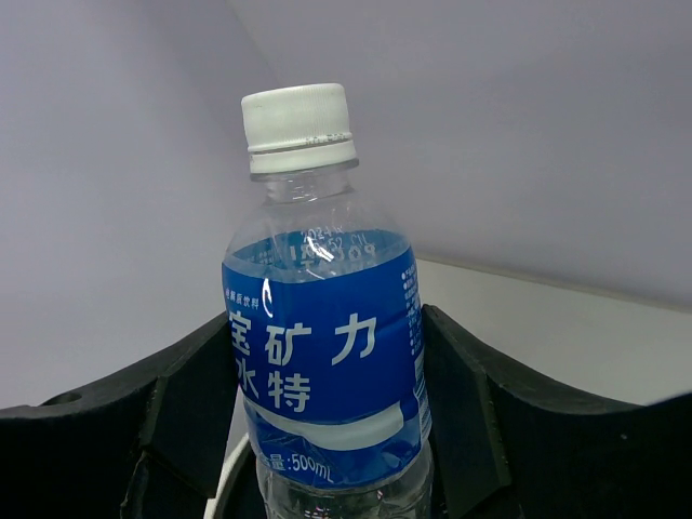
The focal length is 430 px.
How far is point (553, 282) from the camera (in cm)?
53.5
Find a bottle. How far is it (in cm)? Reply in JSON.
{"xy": [320, 281], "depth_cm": 10.8}
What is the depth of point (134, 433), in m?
0.07
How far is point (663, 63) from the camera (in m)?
0.30
